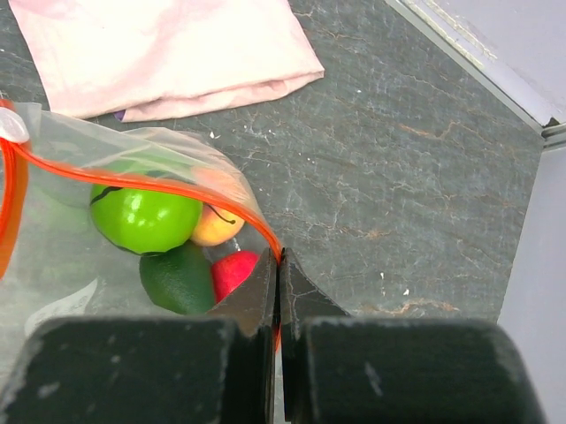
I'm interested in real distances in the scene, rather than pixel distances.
What is the Euclidean distance between point (100, 116) and point (373, 53)? Tell me briefly.
Straight-line distance, point (100, 116) to point (373, 53): 37.5 cm.
How far into the scene is point (365, 268), counting from the camera? Tell me briefly.
From the lens, point (365, 268) is about 45.7 cm away.
Compute the norm of the vector from point (365, 268) to point (81, 48). Tell me briefly.
Between point (365, 268) and point (81, 48), the distance is 41.0 cm.
